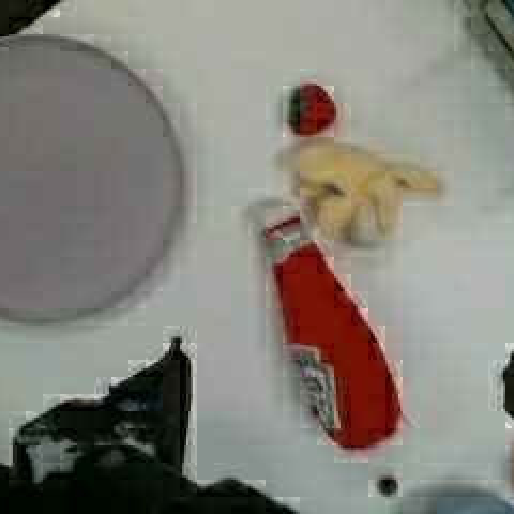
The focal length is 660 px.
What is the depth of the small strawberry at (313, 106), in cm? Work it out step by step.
True span ≈ 4.1 cm
Edges: (287, 120), (331, 98)
Apparent span = √((331 - 287)² + (120 - 98)²) = 49 px
Depth = focal length · true span / apparent span = 660 · 4.1 / 49 = 55.2 cm
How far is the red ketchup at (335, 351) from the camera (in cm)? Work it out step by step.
True span ≈ 19.5 cm
Edges: (284, 221), (371, 444)
Apparent span = √((371 - 284)² + (444 - 221)²) = 239 px
Depth = focal length · true span / apparent span = 660 · 19.5 / 239 = 53.8 cm
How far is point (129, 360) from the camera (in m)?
0.55
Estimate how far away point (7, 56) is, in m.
0.52
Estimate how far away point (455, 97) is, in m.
0.56
